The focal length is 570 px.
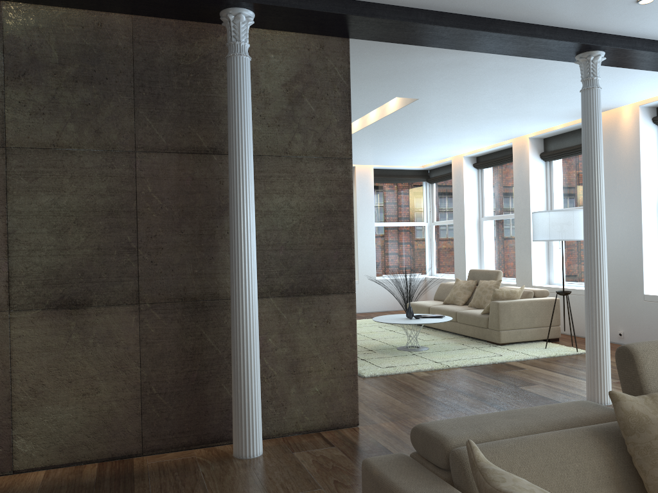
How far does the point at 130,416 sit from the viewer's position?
12.2 ft

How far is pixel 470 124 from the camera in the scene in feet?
25.8

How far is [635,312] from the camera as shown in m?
7.13

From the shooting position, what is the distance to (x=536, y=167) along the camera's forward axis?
29.5 feet

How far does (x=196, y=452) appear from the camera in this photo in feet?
12.4

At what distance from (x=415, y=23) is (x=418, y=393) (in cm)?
314

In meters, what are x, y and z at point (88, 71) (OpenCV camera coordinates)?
(-1.54, -1.12, 3.66)

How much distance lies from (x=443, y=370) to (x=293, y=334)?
261cm

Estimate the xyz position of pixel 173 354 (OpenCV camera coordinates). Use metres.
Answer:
(-1.04, 0.72, 3.81)

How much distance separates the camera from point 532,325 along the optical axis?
7.54m

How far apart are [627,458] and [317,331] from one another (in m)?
2.49

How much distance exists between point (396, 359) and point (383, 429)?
249cm

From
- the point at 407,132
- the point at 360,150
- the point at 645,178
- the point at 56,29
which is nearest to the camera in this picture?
the point at 56,29

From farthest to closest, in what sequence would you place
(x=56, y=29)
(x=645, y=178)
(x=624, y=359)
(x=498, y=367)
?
(x=645, y=178) > (x=498, y=367) > (x=56, y=29) > (x=624, y=359)

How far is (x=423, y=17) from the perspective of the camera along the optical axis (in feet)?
13.1

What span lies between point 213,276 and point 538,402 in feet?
9.58

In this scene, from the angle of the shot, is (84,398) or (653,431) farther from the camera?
(84,398)

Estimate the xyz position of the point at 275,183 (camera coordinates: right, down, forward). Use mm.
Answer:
(-382, -446, 4060)

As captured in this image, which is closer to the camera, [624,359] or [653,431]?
[653,431]

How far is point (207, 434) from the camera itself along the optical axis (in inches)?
153

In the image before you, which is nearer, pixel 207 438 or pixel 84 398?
pixel 84 398

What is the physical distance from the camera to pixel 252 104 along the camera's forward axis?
13.2 ft

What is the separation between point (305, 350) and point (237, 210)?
1.16m
